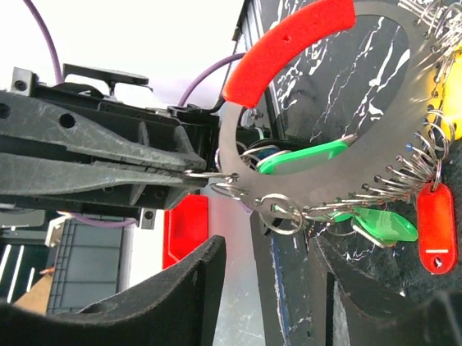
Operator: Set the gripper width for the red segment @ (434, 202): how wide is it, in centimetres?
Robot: 2 centimetres
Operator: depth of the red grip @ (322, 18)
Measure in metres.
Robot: 0.17 metres
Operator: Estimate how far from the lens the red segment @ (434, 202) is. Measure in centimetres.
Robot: 19 centimetres
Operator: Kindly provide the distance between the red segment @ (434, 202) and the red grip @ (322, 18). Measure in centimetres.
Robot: 11 centimetres
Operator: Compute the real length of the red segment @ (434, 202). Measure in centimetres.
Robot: 4 centimetres
